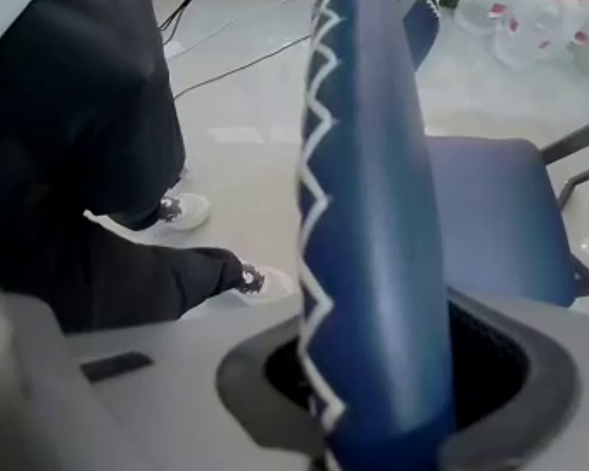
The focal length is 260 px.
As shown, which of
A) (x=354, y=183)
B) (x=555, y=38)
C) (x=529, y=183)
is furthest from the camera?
(x=555, y=38)

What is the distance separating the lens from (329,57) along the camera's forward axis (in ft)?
0.212

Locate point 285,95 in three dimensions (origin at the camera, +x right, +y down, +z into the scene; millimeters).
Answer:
(-66, -555, 995)

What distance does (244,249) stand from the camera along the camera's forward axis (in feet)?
3.131

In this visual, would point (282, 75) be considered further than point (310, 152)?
Yes

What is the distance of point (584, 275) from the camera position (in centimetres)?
64.3

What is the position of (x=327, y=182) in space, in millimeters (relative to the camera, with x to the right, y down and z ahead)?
(8, -14, 70)

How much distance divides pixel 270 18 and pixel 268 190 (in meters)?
0.903

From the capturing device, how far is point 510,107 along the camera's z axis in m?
0.825

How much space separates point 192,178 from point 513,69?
164.7cm

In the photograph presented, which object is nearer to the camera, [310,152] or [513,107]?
[310,152]

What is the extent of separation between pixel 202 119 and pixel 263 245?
55.6cm

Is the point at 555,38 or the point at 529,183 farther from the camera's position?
the point at 555,38

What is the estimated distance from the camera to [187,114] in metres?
1.042

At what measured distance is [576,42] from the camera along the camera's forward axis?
2.109ft

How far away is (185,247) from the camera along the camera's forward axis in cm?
98.7

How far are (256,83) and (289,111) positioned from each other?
20.6cm

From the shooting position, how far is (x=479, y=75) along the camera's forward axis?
0.874 metres

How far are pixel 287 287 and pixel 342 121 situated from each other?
0.856m

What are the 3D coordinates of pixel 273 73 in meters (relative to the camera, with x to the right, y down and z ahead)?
(-0.133, -0.672, 1.016)

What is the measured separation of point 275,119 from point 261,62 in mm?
313

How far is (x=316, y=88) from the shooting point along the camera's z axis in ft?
0.221

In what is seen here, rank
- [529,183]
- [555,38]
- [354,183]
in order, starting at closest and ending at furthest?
[354,183] < [529,183] < [555,38]
